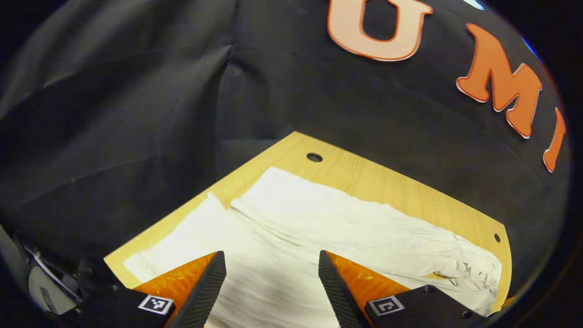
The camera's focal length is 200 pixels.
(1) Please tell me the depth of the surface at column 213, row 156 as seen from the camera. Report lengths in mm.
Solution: 822
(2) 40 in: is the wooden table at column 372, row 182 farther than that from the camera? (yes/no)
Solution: no
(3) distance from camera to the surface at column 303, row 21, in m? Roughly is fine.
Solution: 0.56
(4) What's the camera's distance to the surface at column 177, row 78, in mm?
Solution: 525
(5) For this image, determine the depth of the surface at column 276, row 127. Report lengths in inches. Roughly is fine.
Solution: 34
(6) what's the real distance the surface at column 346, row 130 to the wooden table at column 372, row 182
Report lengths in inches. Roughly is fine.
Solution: 10
